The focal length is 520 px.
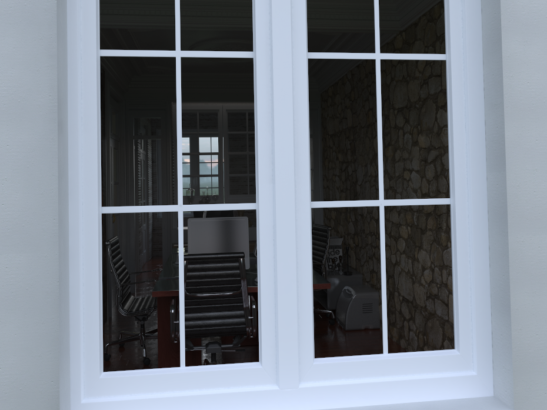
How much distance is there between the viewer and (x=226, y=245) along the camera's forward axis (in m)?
4.17

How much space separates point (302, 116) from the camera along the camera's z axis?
6.10ft

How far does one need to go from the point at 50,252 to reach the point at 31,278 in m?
0.11

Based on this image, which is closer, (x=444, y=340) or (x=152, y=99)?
(x=444, y=340)

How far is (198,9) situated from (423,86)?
1902 millimetres

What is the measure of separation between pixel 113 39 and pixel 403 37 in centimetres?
292

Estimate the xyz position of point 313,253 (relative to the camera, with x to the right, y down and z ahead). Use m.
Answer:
(0.43, 0.52, 5.64)

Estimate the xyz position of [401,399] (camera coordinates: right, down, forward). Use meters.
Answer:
(0.46, 0.70, 1.93)

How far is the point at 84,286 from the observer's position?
5.85 feet

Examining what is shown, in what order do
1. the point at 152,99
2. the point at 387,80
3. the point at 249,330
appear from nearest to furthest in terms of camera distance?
the point at 249,330
the point at 387,80
the point at 152,99

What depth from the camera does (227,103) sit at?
7743 mm

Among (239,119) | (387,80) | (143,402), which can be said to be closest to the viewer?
(143,402)

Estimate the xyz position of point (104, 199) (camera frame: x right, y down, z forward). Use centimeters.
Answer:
(-186, -7, 576)

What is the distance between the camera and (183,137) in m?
7.67

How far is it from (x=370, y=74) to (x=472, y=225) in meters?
3.67

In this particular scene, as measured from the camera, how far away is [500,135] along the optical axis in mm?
1838

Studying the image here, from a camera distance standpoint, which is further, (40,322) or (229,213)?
(229,213)

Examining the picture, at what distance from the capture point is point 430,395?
6.39ft

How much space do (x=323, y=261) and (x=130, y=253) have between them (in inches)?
124

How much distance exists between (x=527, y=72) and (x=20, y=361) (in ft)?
7.32

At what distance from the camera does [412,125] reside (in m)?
4.30

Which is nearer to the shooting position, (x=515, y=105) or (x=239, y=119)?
(x=515, y=105)

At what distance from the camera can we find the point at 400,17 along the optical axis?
4.32 metres
